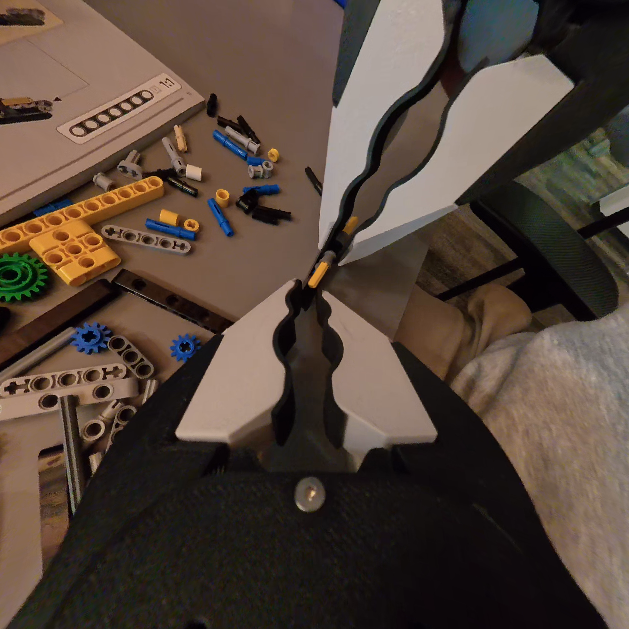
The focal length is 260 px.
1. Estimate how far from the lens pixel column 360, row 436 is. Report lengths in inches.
2.7 inches.
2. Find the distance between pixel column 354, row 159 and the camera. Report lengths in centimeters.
Roughly 11.0 centimeters from the viewpoint.
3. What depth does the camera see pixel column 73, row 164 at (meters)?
About 0.130 meters.
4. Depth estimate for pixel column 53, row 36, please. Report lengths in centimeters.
Close to 14.8 centimeters.
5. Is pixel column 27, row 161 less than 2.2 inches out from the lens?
no
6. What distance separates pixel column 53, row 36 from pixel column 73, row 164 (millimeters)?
Straight line: 88 millimeters.
